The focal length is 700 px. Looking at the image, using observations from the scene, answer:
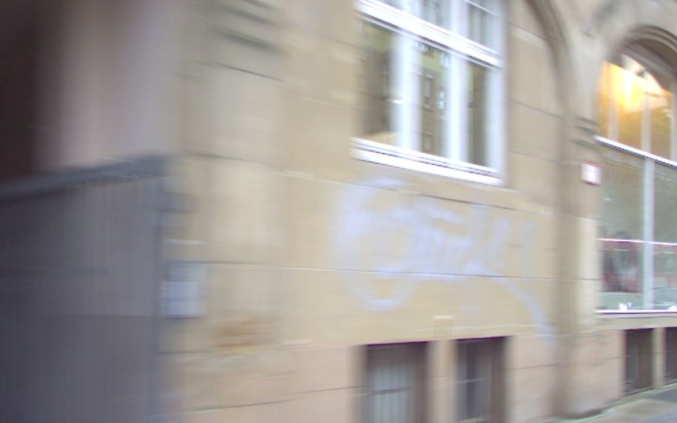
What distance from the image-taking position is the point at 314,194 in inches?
197

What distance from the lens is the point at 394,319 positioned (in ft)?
18.0

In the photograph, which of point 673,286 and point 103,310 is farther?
point 673,286

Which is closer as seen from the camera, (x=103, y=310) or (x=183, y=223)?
(x=183, y=223)

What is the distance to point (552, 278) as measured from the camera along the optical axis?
23.7ft

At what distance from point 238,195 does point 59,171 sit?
5.15 ft

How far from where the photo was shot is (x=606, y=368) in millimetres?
7444

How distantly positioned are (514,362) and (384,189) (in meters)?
2.30

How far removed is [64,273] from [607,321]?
585 cm

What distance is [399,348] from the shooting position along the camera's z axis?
19.5ft

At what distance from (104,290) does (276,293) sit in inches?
46.4

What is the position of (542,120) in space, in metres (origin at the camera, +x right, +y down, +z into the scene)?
(2.00, -0.85, 7.24)

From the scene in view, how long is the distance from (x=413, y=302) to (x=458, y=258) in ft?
2.25

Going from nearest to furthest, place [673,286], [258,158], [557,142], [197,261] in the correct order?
[197,261]
[258,158]
[557,142]
[673,286]

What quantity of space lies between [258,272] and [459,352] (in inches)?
110

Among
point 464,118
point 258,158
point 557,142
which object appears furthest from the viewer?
point 464,118

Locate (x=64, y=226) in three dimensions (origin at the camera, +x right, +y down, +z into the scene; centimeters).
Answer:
(-198, 10, 496)

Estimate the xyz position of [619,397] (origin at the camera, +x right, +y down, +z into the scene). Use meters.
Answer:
(3.17, 2.02, 8.06)

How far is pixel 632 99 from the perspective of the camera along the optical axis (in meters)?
11.6

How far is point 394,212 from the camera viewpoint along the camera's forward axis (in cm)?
557

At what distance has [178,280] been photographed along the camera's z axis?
14.0 ft

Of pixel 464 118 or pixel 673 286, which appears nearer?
pixel 464 118

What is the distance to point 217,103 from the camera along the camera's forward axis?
427cm
